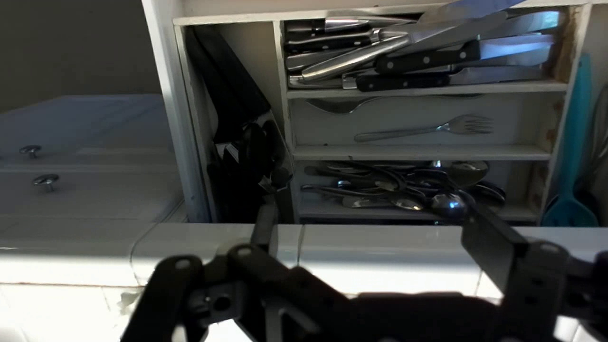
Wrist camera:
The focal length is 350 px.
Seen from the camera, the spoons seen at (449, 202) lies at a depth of 43.6 centimeters.
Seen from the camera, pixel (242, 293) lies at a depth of 11.3 centimeters.
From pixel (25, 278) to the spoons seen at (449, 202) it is 47.3 centimeters.
